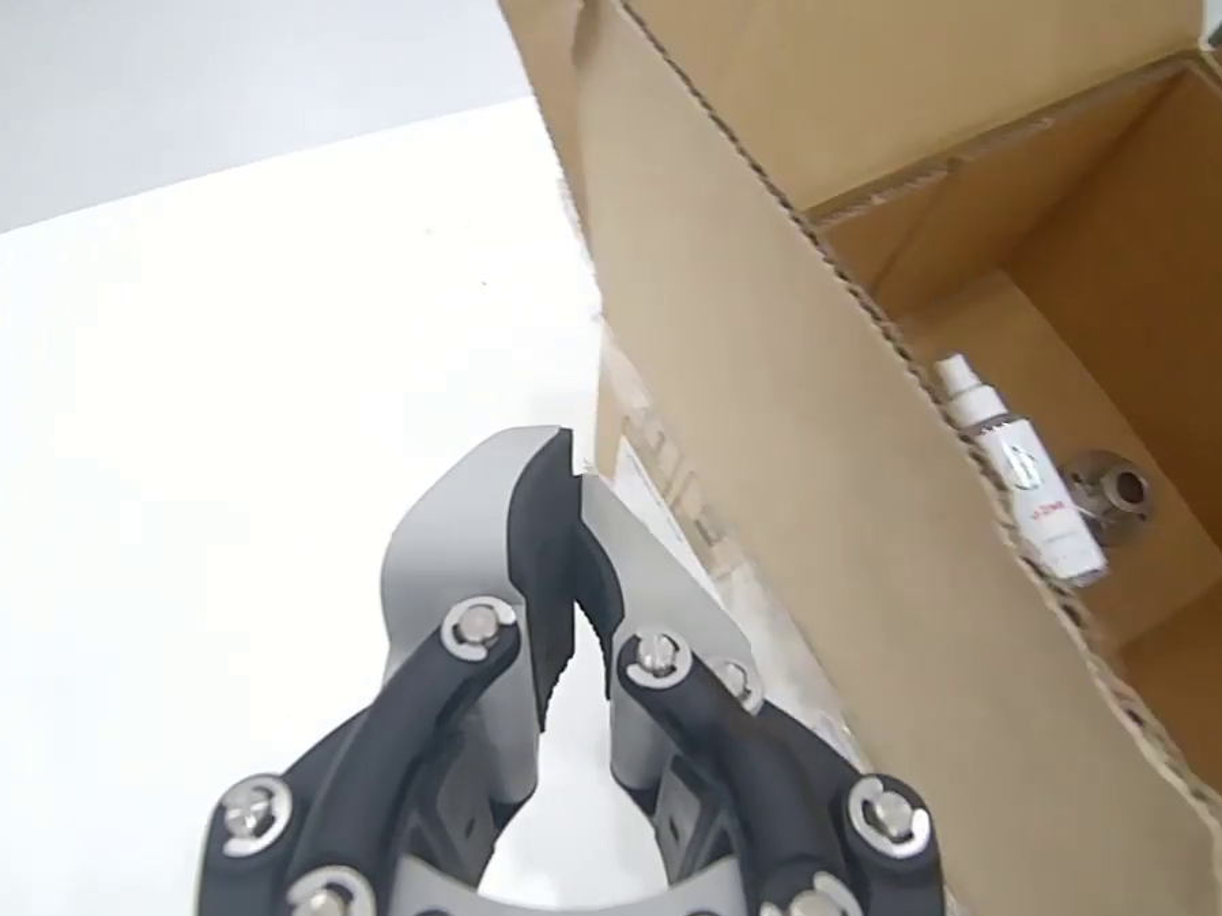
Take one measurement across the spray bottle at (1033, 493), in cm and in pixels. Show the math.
Actual span ≈ 13.8 cm
Edges: (958, 354), (1081, 583)
Span in the image = √((1081 - 958)² + (583 - 354)²) = 260 px
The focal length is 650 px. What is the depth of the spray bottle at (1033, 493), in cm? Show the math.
Distance = focal length · actual span / span in the image = 650 · 13.8 / 260 = 34.5 cm
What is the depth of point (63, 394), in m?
0.38
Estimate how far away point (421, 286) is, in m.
0.41
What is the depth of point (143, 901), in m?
0.30
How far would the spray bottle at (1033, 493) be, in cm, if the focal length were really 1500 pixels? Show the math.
Distance = focal length · actual span / span in the image = 1500 · 13.8 / 260 = 79.6 cm
